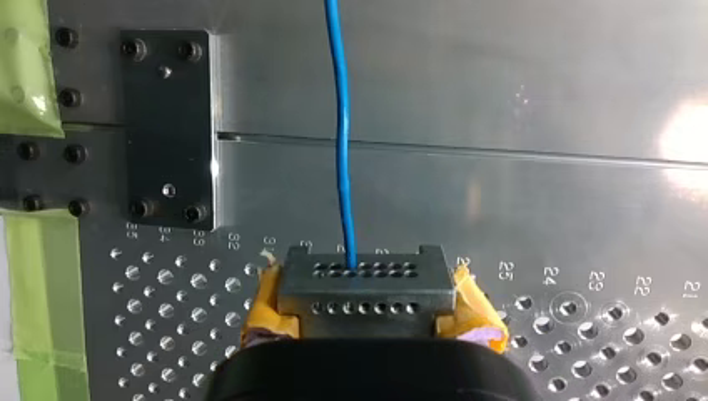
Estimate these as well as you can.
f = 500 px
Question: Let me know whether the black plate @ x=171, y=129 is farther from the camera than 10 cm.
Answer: yes

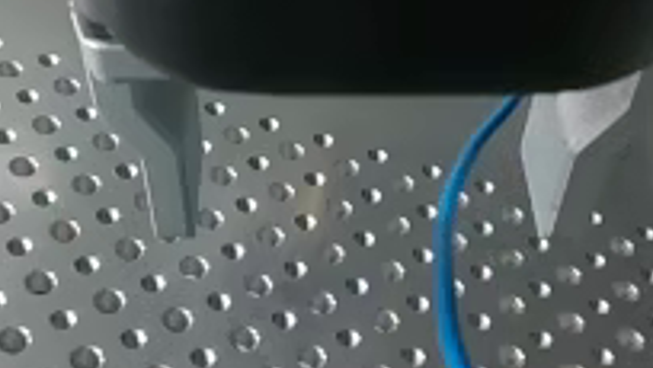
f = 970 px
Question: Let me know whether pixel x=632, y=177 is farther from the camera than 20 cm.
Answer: yes

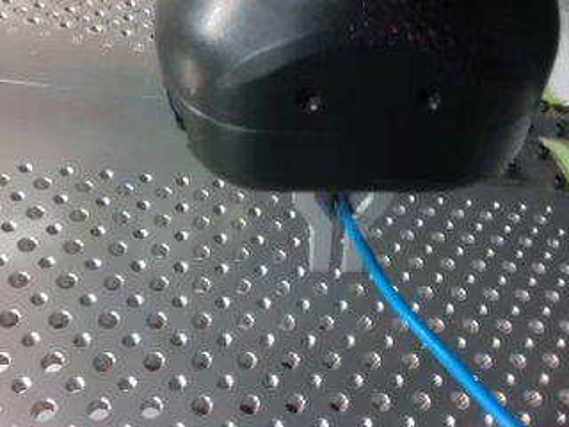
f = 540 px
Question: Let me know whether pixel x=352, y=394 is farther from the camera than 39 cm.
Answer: no

